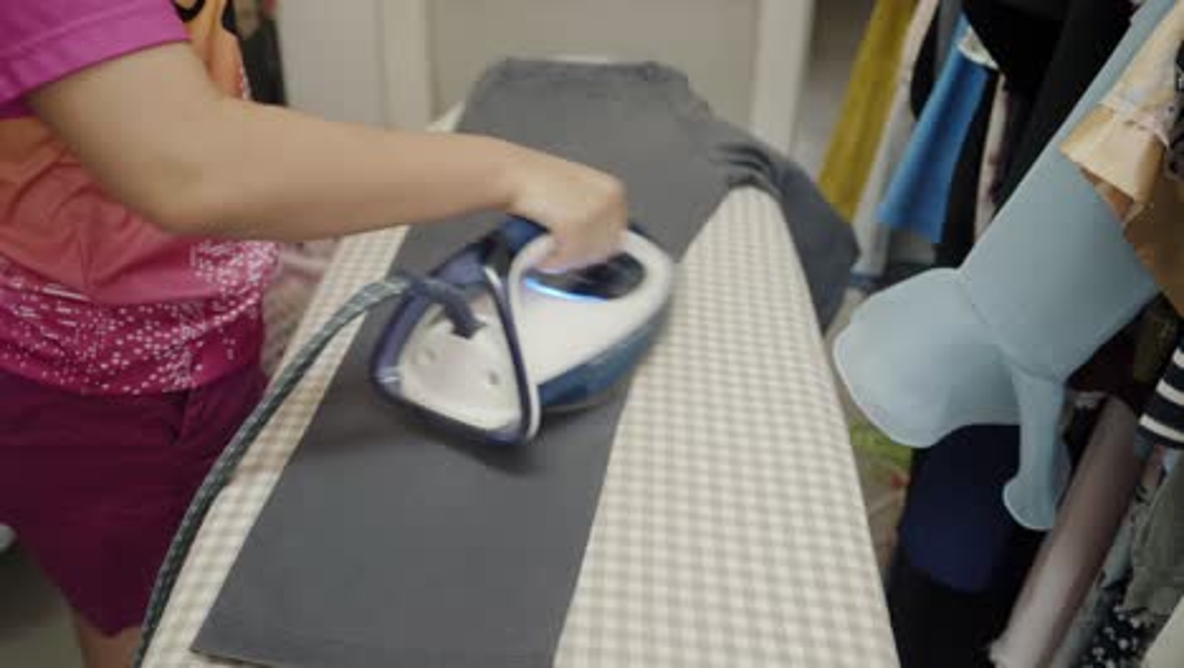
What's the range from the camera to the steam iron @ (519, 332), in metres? Approximately 1.44 meters
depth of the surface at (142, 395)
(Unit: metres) Approximately 1.55 meters
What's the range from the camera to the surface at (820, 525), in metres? Approximately 1.36 meters
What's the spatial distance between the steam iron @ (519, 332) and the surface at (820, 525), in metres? Approximately 0.30 meters
